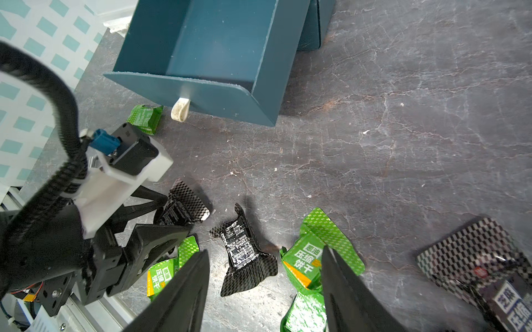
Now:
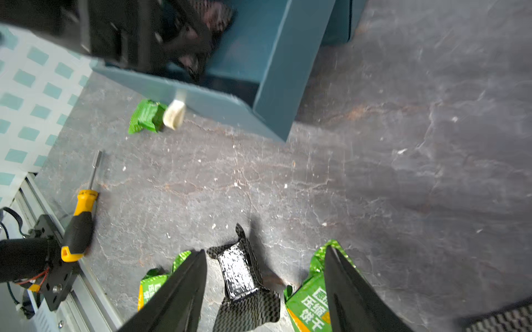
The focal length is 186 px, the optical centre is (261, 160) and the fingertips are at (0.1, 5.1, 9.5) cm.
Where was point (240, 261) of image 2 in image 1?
[240, 235]
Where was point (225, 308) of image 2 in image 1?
[229, 277]
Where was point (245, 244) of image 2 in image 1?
[243, 220]
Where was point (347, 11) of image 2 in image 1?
[316, 22]
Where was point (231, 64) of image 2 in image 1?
[225, 68]
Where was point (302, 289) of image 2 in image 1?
[294, 246]
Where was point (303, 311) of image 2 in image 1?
[296, 261]
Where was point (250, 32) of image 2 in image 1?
[240, 41]
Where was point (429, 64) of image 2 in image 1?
[381, 63]
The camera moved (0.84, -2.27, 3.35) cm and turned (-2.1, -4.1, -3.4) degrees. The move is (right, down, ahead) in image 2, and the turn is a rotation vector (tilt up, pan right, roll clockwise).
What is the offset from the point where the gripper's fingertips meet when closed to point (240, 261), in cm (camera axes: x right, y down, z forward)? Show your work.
Same point in image 1: (240, 235)
Lens distortion: small
With the camera's turn undone = (240, 235) rotated by (2.1, 4.1, 3.4) degrees = (249, 226)
Shift in y = 226 - 261 = -35 px
Pixels from centre = 226 - 160 = 66 px
Depth = (focal length * move down - pixels from centre * move ahead) / shift = (186 * (-2.27) - 66 * 3.35) / (-35) = (-422.22 - 221.1) / (-35) = -643.32 / (-35) = 18.4 cm
Right of the camera: about -2.1 cm
Down from the camera: about 9.3 cm
From the fingertips = (right, down, depth) - fingertips = (-2.1, 9.3, 18.4) - (0.1, 5.1, 9.5) = (-2.2, 4.2, 8.9) cm
Between the fingers? no
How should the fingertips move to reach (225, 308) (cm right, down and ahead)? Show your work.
Same point in image 1: (229, 277)
Lens distortion: small
With the camera's turn undone = (229, 277) rotated by (2.1, 4.1, 3.4) degrees = (237, 265)
Shift in y = 265 - 308 = -43 px
Pixels from centre = 265 - 160 = 105 px
Depth = (focal length * move down - pixels from centre * move ahead) / shift = (186 * (-2.27) - 105 * 3.35) / (-43) = (-422.22 - 351.75) / (-43) = -773.97 / (-43) = 18.0 cm
Right of the camera: about -3.6 cm
Down from the camera: about 13.3 cm
From the fingertips = (right, down, depth) - fingertips = (-3.6, 13.3, 18.0) - (0.1, 5.1, 9.5) = (-3.7, 8.2, 8.5) cm
Between the fingers? no
